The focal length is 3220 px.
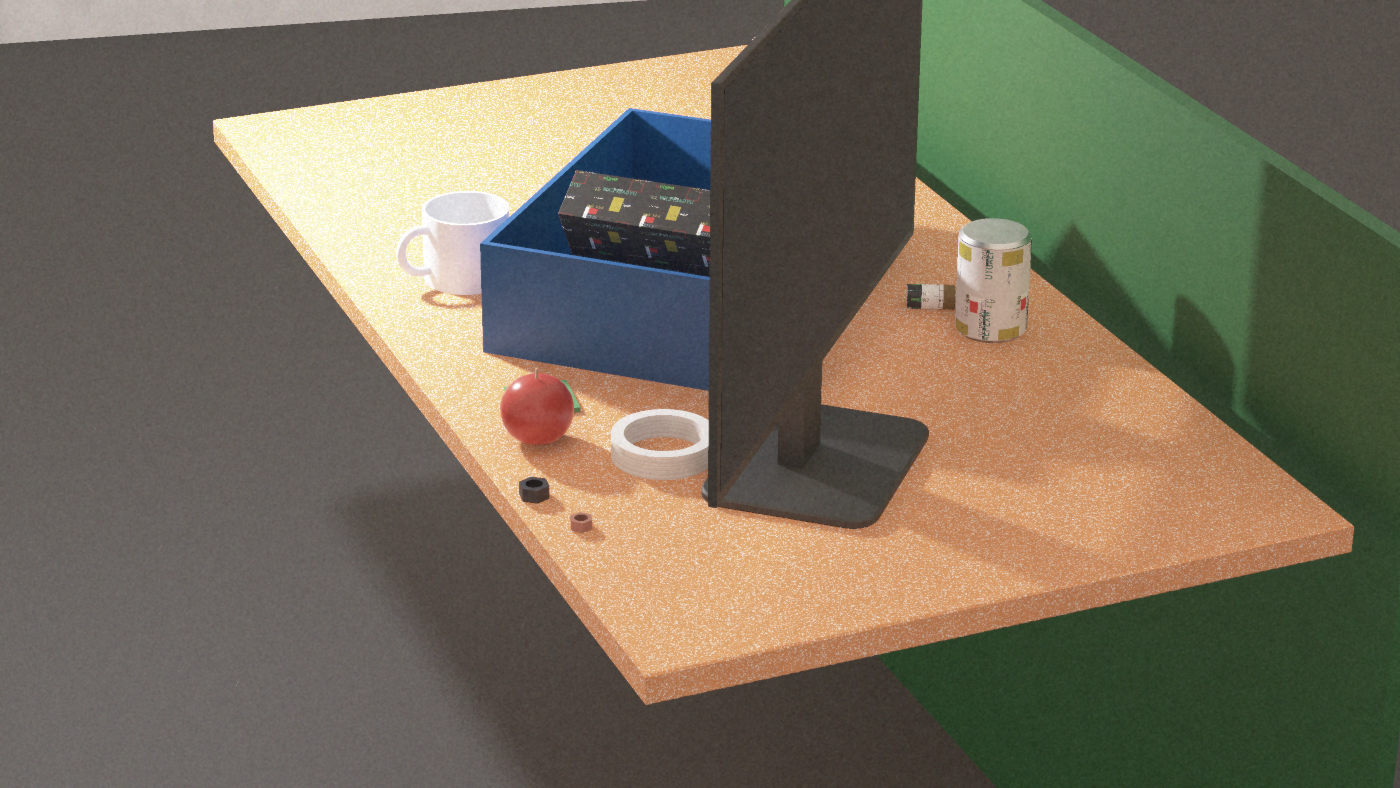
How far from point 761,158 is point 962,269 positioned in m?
0.616

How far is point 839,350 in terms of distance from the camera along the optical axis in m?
3.263

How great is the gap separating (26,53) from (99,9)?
0.168 metres

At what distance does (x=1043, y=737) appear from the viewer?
3.736 metres

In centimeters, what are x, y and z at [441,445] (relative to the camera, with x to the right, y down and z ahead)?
(-37.6, 7.5, 468.0)

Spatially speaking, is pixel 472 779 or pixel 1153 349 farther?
pixel 472 779

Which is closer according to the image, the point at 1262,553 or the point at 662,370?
the point at 1262,553

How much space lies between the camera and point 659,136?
3.531 m

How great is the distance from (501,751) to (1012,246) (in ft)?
3.535

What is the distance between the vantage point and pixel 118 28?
20.407 feet

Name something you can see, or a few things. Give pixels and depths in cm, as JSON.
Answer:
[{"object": "mug", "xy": [454, 239], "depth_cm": 335.2}]

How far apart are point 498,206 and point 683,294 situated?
351mm

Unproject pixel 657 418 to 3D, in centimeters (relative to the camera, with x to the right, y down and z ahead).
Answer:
(-4.1, 2.3, 307.8)

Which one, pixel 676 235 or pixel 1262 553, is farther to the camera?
pixel 676 235

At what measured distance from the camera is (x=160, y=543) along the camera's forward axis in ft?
14.474

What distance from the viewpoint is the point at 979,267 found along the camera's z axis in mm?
3244

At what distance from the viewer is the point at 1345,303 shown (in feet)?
9.786

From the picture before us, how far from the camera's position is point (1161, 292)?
3.301 meters
